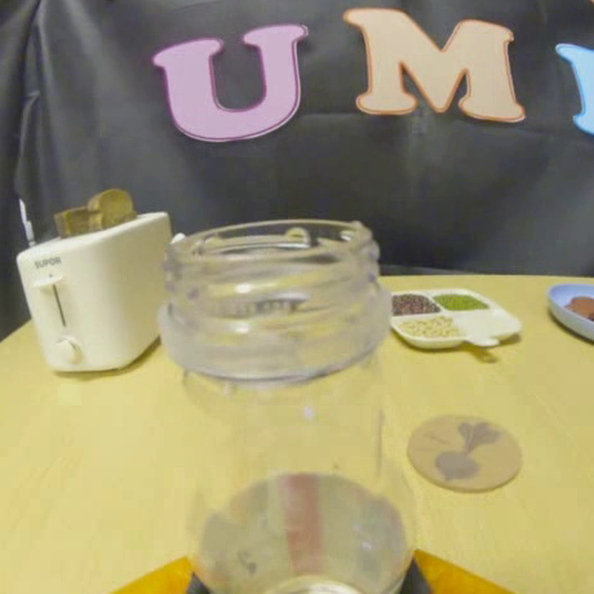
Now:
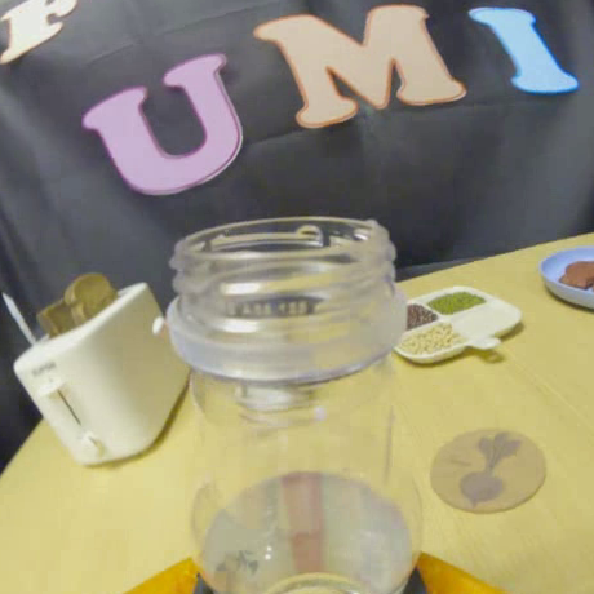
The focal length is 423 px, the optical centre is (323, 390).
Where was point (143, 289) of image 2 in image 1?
[163, 216]
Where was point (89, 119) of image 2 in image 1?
[160, 58]
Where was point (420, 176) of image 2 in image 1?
[457, 183]
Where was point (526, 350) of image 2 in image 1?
[519, 358]
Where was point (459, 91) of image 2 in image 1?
[518, 114]
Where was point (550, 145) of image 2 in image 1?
[590, 187]
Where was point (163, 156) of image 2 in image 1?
[217, 107]
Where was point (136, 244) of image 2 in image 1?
[163, 181]
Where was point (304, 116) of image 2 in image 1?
[363, 101]
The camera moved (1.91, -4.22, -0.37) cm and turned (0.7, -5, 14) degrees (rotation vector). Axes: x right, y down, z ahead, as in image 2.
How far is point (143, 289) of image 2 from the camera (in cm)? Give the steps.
Same point in image 1: (163, 216)
Lens distortion: too large to triangulate
Depth ≈ 49.7 cm
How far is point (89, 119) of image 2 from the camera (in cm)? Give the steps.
Same point in image 1: (160, 58)
Lens distortion: too large to triangulate
Depth ≈ 54.6 cm
